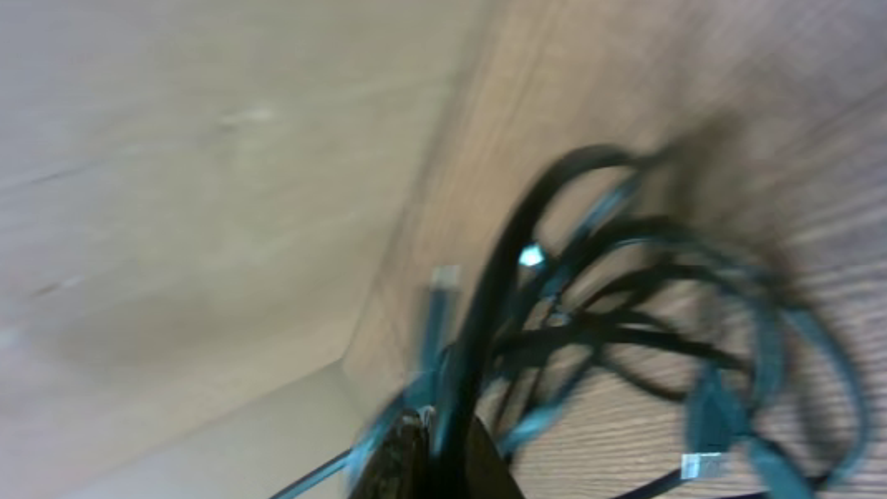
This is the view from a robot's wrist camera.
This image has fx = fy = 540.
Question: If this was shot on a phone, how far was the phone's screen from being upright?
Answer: 24 deg.

